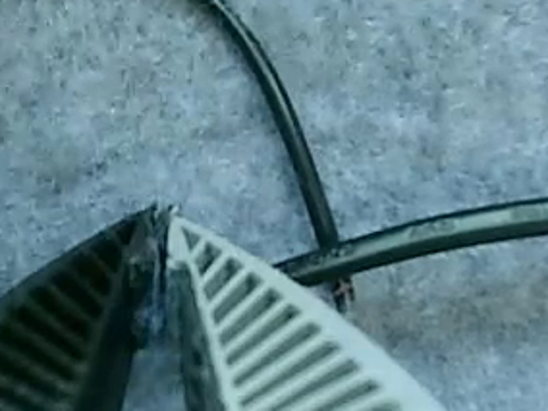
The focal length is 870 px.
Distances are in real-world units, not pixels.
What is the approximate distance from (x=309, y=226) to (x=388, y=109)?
0.022 m

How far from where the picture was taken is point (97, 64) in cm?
15.0

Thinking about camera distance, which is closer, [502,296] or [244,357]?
[244,357]

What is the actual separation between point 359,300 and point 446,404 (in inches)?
0.76

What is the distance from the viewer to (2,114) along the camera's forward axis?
153 millimetres

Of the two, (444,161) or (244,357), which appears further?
(444,161)

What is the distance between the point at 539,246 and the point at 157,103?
65mm

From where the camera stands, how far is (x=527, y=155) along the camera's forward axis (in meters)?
0.135

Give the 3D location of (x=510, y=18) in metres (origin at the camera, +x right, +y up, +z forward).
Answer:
(0.036, 0.029, 0.136)

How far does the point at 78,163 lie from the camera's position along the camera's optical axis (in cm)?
14.9

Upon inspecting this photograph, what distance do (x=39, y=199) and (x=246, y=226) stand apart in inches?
1.47

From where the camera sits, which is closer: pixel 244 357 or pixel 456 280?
pixel 244 357

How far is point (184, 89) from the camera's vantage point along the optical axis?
14.6cm

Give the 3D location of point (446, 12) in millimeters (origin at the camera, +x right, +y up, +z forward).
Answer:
(27, 30, 138)

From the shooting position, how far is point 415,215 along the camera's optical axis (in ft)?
0.452

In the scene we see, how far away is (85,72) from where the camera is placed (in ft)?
0.492

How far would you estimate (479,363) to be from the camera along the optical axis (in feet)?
0.445

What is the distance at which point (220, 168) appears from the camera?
144mm

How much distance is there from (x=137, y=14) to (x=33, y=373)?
73 millimetres

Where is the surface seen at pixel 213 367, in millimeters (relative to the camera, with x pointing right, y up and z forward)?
(-7, -18, 101)
